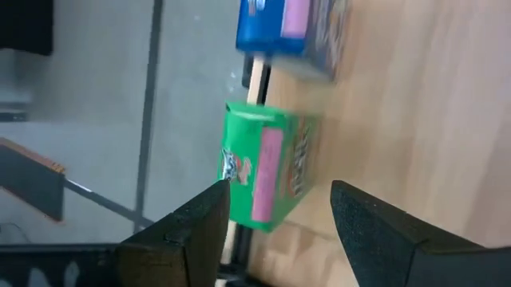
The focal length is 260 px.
**Question:** Lateral offset, tool tip to the green cereal box at (267, 171)?
**Answer:** Left by 0.005 meters

**Question:** Lateral offset, tool tip to the blue box at (291, 25)?
**Answer:** Right by 0.007 meters

**Question:** how far ahead along the gripper direction is the green cereal box at (267, 171)
**Answer:** 0.035 meters

**Question:** How far away along the pointing direction is the blue box at (291, 25) from the gripper fingertips?
**Answer:** 0.047 meters

